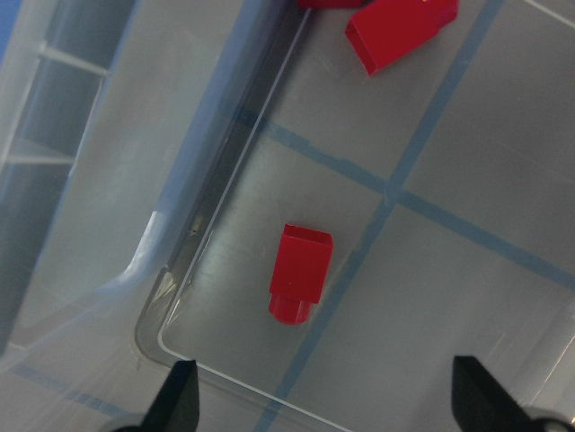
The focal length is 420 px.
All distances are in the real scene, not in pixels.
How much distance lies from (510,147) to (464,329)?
126 mm

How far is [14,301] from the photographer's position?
0.134 metres

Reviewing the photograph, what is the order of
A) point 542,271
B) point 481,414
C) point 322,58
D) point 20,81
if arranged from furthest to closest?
1. point 542,271
2. point 322,58
3. point 481,414
4. point 20,81

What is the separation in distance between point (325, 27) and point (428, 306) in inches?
7.59

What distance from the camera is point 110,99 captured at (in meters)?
0.130

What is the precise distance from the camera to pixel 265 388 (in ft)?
0.984

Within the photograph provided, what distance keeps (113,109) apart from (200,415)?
24.8 cm

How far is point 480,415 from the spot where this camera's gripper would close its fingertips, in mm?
57

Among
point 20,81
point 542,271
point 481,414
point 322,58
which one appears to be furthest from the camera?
point 542,271

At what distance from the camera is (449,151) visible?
0.868ft

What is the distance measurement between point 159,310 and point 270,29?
0.649ft

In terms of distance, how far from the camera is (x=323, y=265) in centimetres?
24.4

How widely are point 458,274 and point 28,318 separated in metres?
0.246

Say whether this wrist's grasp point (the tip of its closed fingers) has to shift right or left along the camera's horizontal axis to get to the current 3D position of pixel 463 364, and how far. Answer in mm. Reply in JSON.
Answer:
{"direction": "right", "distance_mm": 44}

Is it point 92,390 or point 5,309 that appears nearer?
point 5,309

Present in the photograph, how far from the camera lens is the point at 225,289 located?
286mm

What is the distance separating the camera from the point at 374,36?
0.222 metres

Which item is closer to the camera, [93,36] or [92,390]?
[93,36]

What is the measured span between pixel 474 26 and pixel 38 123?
0.244 m

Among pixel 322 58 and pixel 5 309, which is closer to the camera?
pixel 5 309

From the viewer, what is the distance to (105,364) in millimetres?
293

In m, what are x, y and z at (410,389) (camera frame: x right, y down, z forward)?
(0.086, 0.123, 0.298)

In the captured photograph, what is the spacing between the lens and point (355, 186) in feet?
0.887

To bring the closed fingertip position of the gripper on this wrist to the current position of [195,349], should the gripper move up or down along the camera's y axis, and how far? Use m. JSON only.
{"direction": "down", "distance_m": 0.036}

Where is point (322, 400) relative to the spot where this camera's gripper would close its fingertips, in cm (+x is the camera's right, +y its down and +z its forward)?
(1.1, 7.5, 14.1)

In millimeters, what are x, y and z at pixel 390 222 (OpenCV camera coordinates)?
(66, 3, 275)

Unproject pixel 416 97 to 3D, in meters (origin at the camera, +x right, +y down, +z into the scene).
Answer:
(0.078, -0.074, 0.258)
